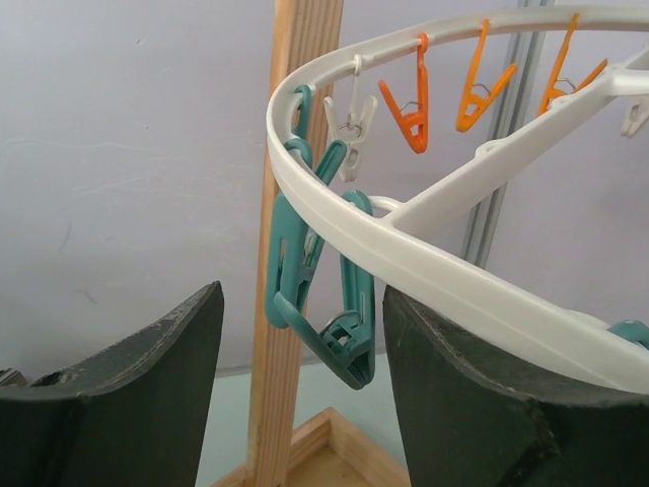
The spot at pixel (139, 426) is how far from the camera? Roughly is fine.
7 cm
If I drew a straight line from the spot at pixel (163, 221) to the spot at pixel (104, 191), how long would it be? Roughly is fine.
8 cm
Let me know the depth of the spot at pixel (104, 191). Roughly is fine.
55 cm
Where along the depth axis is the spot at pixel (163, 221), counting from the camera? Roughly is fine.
58 cm
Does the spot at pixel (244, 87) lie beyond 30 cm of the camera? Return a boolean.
true
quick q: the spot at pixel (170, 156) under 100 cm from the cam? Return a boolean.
true
